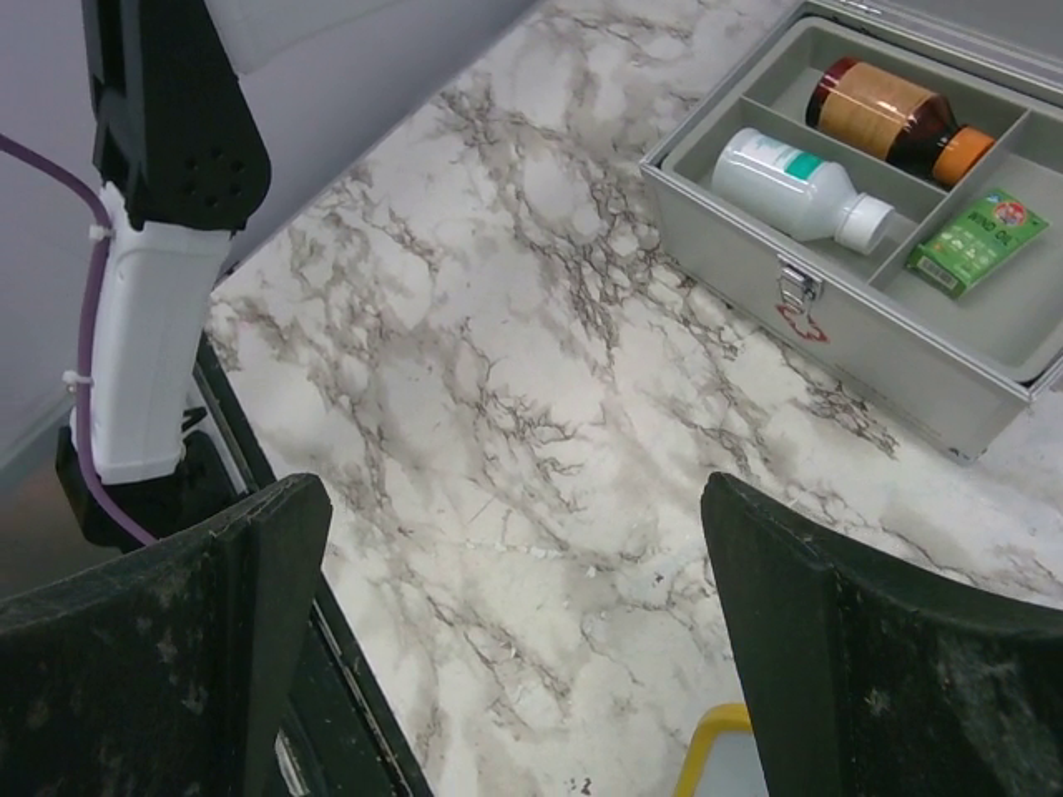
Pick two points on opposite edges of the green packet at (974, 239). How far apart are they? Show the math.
True span ≈ 3.3 cm
Edge pixels: (957, 218), (996, 268)
Apparent span = √((996 - 957)² + (268 - 218)²) = 63 px
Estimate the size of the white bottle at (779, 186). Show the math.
True span ≈ 10.3 cm
Edge pixels: (717, 161), (886, 230)
Apparent span = √((886 - 717)² + (230 - 161)²) = 183 px
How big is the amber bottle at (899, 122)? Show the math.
True span ≈ 9.7 cm
Edge pixels: (819, 84), (976, 158)
Apparent span = √((976 - 819)² + (158 - 84)²) = 174 px
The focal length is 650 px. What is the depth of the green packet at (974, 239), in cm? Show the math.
Distance = focal length × true span / apparent span = 650 × 3.3 / 63 = 34.0 cm
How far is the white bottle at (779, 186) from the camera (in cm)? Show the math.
Distance = focal length × true span / apparent span = 650 × 10.3 / 183 = 36.6 cm
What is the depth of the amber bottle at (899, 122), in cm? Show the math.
Distance = focal length × true span / apparent span = 650 × 9.7 / 174 = 36.2 cm
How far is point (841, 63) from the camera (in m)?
0.38
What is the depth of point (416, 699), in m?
0.46
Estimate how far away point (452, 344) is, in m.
0.56
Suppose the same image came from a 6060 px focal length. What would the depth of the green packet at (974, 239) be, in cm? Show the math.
Distance = focal length × true span / apparent span = 6060 × 3.3 / 63 = 317.4 cm
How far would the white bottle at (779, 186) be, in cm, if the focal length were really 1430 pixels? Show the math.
Distance = focal length × true span / apparent span = 1430 × 10.3 / 183 = 80.5 cm
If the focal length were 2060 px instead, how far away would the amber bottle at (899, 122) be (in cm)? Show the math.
Distance = focal length × true span / apparent span = 2060 × 9.7 / 174 = 114.8 cm
